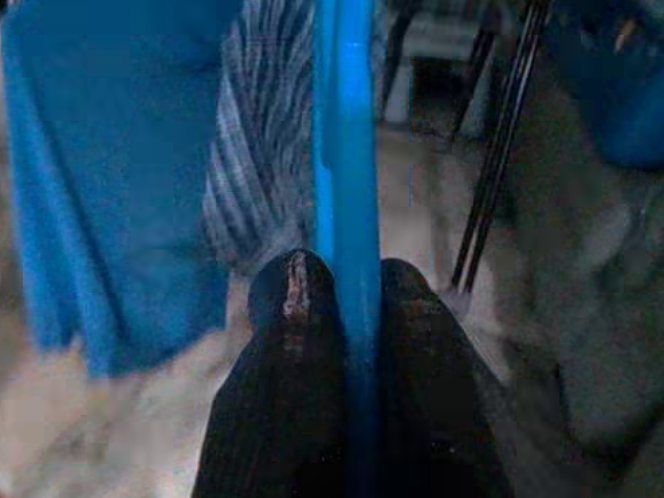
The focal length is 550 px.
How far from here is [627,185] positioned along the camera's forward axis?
787 mm

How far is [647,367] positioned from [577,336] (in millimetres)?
165

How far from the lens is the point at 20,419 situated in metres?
0.830

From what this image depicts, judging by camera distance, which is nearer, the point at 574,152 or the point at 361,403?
the point at 361,403

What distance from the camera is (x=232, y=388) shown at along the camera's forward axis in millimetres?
65

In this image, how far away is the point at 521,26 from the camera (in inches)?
37.39

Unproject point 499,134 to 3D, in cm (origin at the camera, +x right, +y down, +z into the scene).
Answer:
(29.0, -19.7, 97.0)

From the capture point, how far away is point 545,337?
0.989 metres

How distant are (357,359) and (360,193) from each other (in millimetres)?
25

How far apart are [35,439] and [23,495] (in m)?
0.088

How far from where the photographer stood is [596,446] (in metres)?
0.849

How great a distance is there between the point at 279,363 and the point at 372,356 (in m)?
0.014

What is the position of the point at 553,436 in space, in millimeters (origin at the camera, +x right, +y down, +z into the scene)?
(368, 314, 919)

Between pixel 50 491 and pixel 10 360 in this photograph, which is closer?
pixel 50 491

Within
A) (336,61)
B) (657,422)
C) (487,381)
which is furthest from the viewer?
(657,422)

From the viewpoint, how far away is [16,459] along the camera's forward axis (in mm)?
783

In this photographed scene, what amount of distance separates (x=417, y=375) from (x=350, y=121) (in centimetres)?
4.2

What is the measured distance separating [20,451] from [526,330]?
917 mm

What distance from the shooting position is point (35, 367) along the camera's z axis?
899mm

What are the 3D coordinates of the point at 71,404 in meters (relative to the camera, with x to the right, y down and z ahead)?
(-0.425, 0.254, 0.860)

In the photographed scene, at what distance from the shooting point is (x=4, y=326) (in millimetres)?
949

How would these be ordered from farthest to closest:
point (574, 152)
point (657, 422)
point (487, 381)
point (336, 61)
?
point (574, 152)
point (657, 422)
point (336, 61)
point (487, 381)

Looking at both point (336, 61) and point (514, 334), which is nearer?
point (336, 61)
